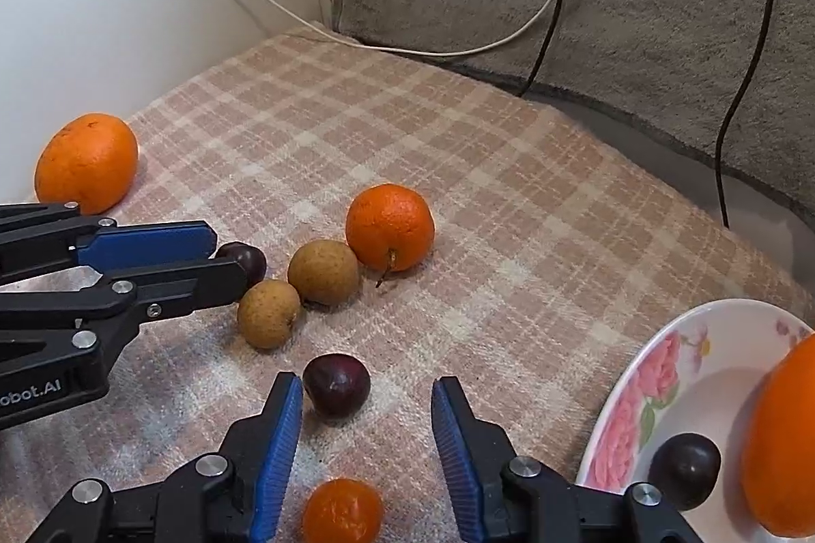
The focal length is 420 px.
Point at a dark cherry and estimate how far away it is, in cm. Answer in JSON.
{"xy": [334, 380], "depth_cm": 13.8}
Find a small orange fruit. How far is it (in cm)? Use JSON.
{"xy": [88, 164], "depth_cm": 19.8}
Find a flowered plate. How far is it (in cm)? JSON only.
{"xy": [699, 377], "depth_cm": 11.6}
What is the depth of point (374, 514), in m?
0.111
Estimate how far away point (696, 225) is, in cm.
18.1
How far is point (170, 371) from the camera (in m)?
0.161
